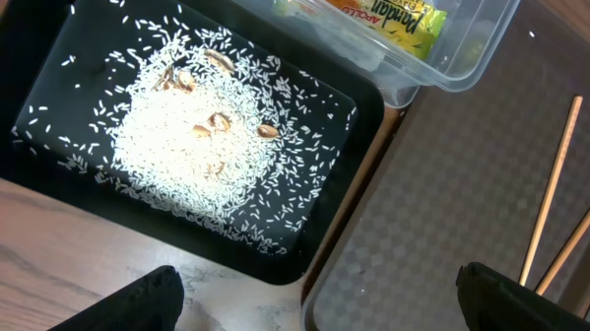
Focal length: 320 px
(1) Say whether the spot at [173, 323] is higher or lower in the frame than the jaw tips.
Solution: The spot at [173, 323] is lower in the frame.
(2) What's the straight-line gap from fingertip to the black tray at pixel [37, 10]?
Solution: The separation between the fingertips and the black tray at pixel [37, 10] measures 0.287 meters.
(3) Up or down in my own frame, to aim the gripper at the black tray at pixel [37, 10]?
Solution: To aim directly at the black tray at pixel [37, 10], the end effector must shift, in its own frame, up.
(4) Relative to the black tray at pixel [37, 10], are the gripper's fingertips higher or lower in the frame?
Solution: In the frame, the gripper's fingertips appear lower than the black tray at pixel [37, 10].
